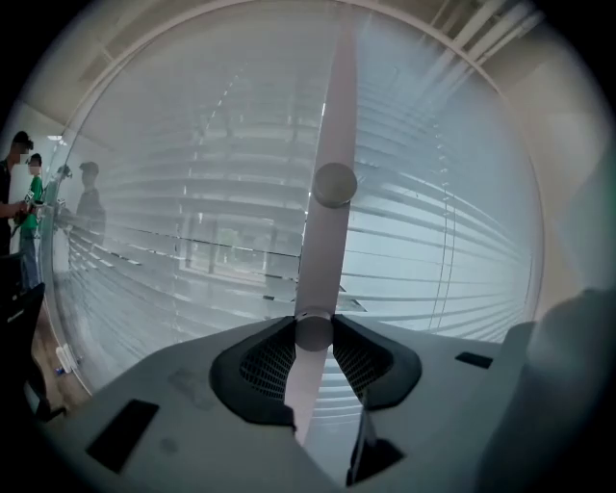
Query: Find the distance between the spot at pixel (372, 211) and the spot at pixel (183, 202). Report lengths in centimeters. Answer in JSON.
Result: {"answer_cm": 22.7}
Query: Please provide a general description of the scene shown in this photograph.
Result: A wide-angle view shows a gripper with dark, textured fingers in front of a shiny, translucent-looking surface covered with striped patterns resembling window blinds. A pale vertical strip bearing two round pieces runs down the middle of the view. People are standing at the left edge of the image.
Query: Hey, which is nearer the camera, the spot at pixel (381, 136) or the round knob at (334, 184)? Answer in JSON.
Result: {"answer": "round knob at (334, 184)"}
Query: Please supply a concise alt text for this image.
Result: A gripper faces a pale vertical strip with round fittings against a glossy surface showing blind-like stripes.
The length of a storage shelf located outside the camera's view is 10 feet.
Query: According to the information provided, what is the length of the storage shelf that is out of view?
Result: 10 feet
Query: Which would the camera see as farther away: the spot at pixel (259, 241) or the spot at pixel (312, 205)? Answer in JSON.
Result: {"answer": "spot at pixel (259, 241)"}
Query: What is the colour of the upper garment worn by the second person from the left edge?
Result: Green
Query: Depth to the spot at pixel (183, 202), please. Report lengths in centimeters. Answer in JSON.
Result: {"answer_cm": 14.0}
